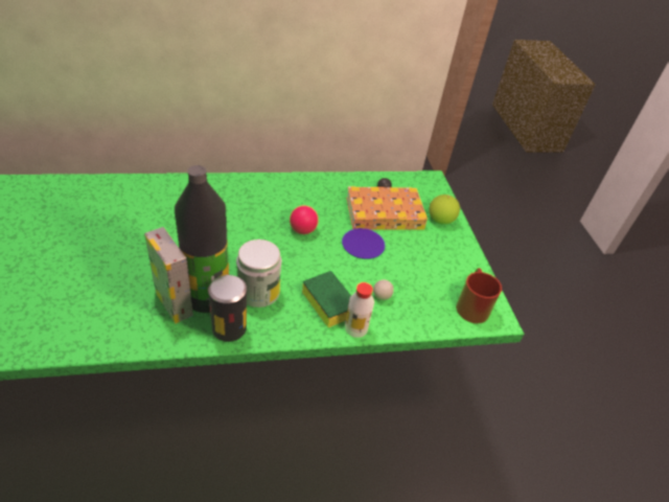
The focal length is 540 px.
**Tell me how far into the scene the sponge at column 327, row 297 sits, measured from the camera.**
1.07 m or so.

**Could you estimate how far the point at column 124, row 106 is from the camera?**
Close to 1.38 m.

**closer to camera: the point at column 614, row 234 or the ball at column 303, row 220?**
the ball at column 303, row 220

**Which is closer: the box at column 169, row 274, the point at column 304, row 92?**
The box at column 169, row 274.

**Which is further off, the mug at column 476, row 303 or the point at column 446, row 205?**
I think the point at column 446, row 205.

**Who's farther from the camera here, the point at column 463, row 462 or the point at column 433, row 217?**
The point at column 463, row 462, it's more distant.

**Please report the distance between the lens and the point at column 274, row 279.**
Roughly 1.04 m from the viewpoint.

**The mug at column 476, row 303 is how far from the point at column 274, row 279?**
Around 0.40 m.

